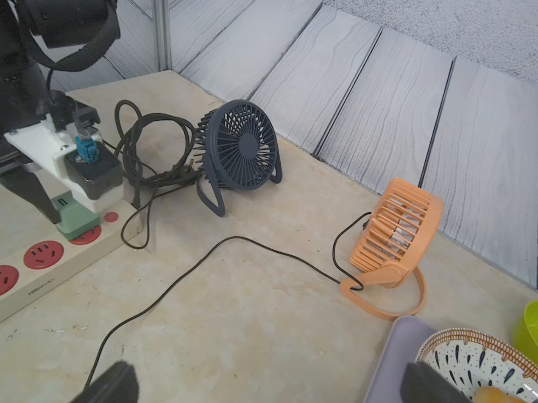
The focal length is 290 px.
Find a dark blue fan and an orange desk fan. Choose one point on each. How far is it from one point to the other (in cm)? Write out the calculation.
Dark blue fan: pixel (237, 141), depth ≈ 41.6 cm
Orange desk fan: pixel (395, 240), depth ≈ 32.9 cm
Gap in the image plane ≈ 22.9 cm
Depth gap = 41.6 − 32.9 = 8.7 cm
Straight-line distance = √(gap in the image plane² + depth gap²) = √(22.9² + 8.7²) = 24.5 cm
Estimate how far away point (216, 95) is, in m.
0.702
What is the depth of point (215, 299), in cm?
35.0
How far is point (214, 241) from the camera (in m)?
0.407
